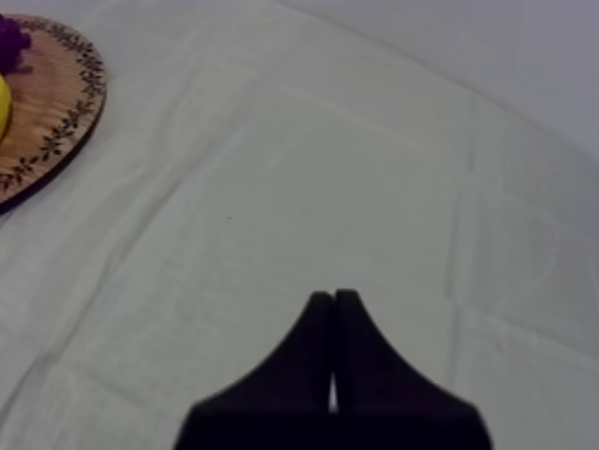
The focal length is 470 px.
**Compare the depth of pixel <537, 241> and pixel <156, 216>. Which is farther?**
pixel <537, 241>

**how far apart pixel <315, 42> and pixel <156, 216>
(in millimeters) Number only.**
335

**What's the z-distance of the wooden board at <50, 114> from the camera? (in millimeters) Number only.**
387

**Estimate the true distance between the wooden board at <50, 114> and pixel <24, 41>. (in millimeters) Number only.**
147

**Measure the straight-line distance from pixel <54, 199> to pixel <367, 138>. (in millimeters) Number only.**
296

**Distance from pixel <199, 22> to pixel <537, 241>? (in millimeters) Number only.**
474

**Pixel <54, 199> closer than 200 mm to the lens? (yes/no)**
No.

